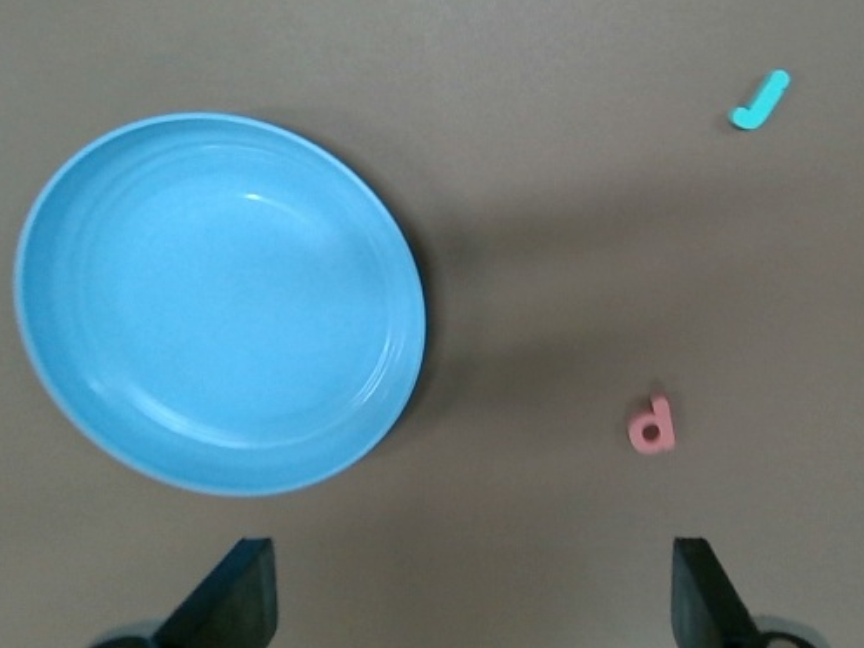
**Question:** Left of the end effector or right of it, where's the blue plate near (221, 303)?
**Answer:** The answer is left.

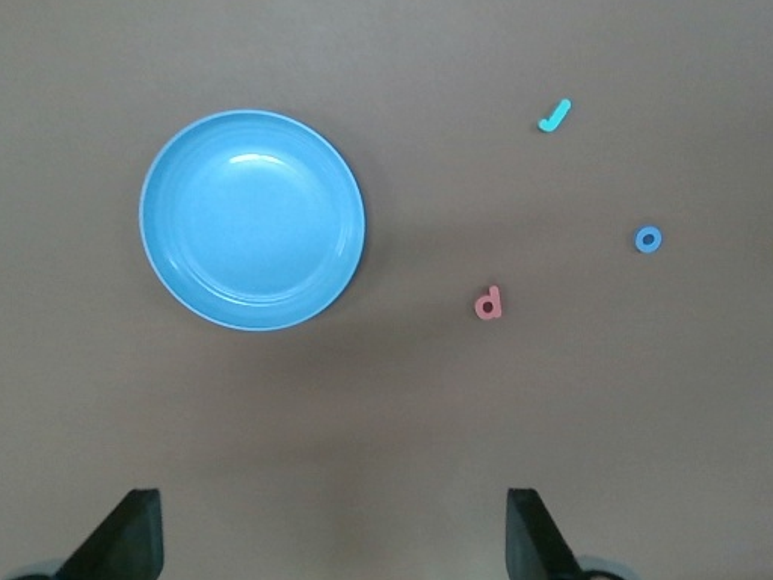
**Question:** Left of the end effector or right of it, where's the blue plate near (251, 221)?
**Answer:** The answer is left.

